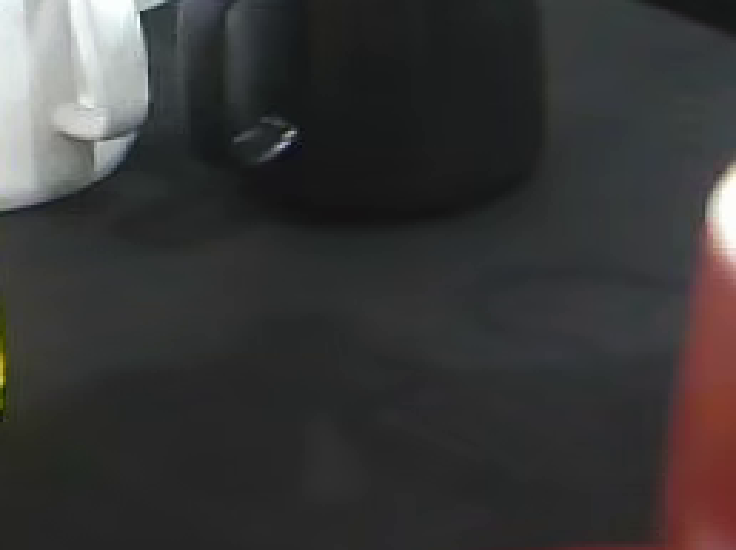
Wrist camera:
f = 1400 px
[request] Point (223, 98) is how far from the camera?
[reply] Maybe 368 mm.
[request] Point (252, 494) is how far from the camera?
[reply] Maybe 277 mm.
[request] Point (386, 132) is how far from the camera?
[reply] Maybe 378 mm.
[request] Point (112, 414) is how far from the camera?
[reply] Maybe 306 mm.
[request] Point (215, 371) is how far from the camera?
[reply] Maybe 320 mm.
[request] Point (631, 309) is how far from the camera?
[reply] Maybe 337 mm.
